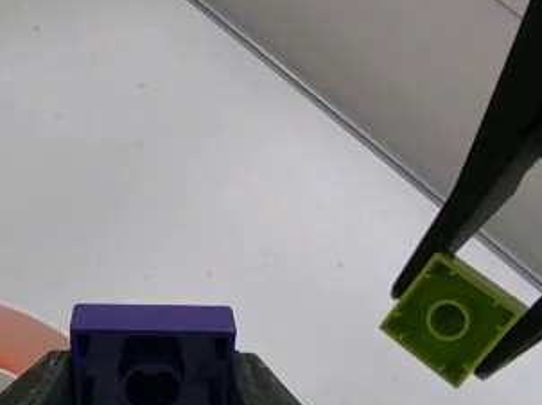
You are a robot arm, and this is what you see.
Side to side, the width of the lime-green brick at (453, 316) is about 32 millimeters.
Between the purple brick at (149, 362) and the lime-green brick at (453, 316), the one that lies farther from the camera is the lime-green brick.
